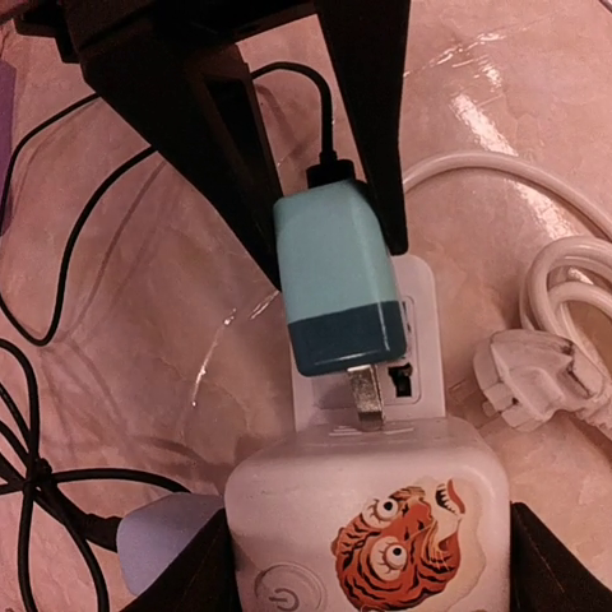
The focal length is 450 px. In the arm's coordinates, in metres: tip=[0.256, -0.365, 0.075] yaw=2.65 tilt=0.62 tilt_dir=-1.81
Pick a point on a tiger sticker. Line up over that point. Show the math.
Tiger sticker: pixel (408, 553)
Where the gripper would land: (371, 529)
Gap right in the image ≈ 0.010 m
Gap up in the image ≈ 0.002 m
Image right, in the arm's axes = (cos(yaw), sin(yaw)) = (cos(2.65), sin(2.65)) = (-0.882, 0.472)
Image up, in the arm's axes = (-sin(yaw), cos(yaw)) = (-0.472, -0.882)
Move = gap right * image right + gap up * image up = 0.010 * (-0.882, 0.472) + 0.002 * (-0.472, -0.882) = (-0.010, 0.003) m
Goal = tip + move = (0.256, -0.365) + (-0.010, 0.003) = (0.246, -0.362) m
Distance to move = sqrt((-0.010)^2 + 0.003^2) = 0.010 m
Lined up to begin with (within 0.02 m)? 0.010 < 0.02, so yes
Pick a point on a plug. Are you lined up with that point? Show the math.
Plug: pixel (533, 375)
Where the gripper would land: (371, 529)
Gap right in the image ≈ 0.044 m
Gap up in the image ≈ 0.034 m
Image right, in the arm's axes = (cos(yaw), sin(yaw)) = (cos(2.65), sin(2.65)) = (-0.882, 0.472)
Image up, in the arm's axes = (-sin(yaw), cos(yaw)) = (-0.472, -0.882)
Move = gap right * image right + gap up * image up = 0.044 * (-0.882, 0.472) + 0.034 * (-0.472, -0.882) = (-0.055, -0.009) m
Goal = tip + move = (0.256, -0.365) + (-0.055, -0.009) = (0.201, -0.374) m
Distance to move = sqrt((-0.055)^2 + (-0.009)^2) = 0.056 m
Lined up (within 0.02 m)? 0.056 >= 0.02, so no
